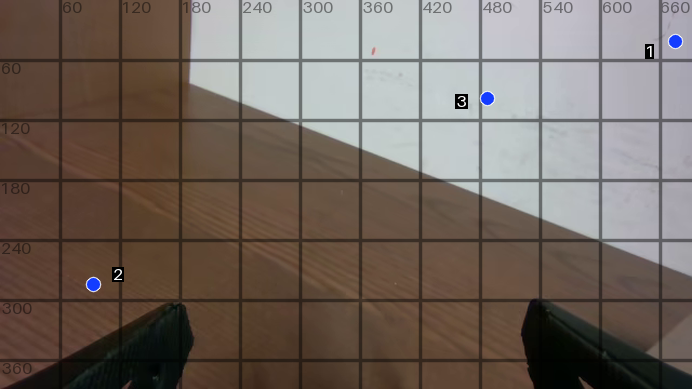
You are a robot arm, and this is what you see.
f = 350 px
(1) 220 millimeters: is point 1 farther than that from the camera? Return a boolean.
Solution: true
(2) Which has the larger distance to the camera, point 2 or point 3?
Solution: point 3
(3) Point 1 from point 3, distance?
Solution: 231 millimeters
